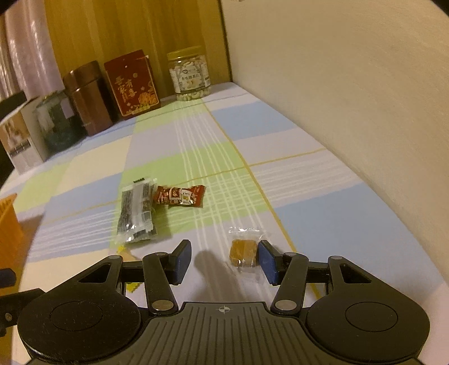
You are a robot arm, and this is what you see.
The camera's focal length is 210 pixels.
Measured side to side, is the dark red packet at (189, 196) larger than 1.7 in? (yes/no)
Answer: No.
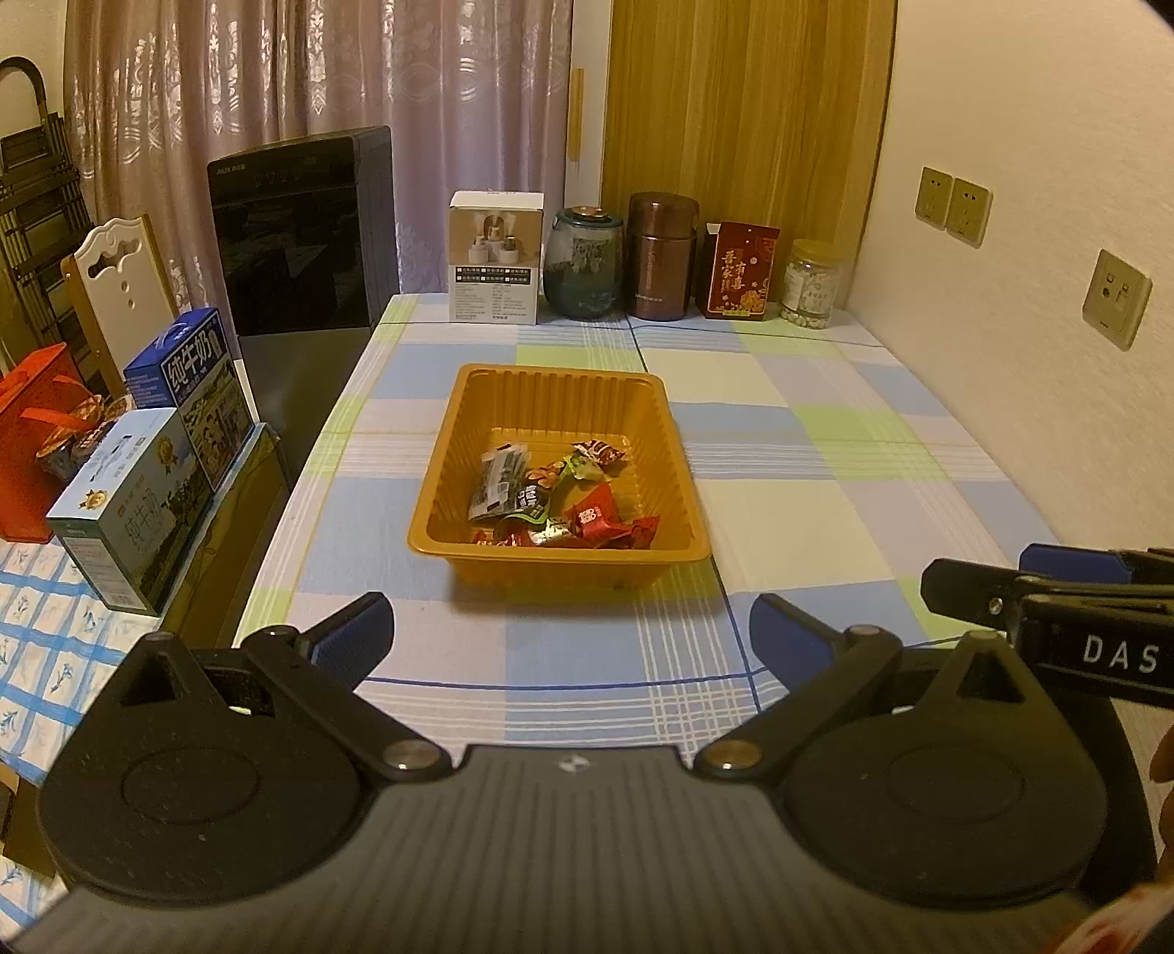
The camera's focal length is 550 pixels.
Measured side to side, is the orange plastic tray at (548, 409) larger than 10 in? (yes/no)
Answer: No.
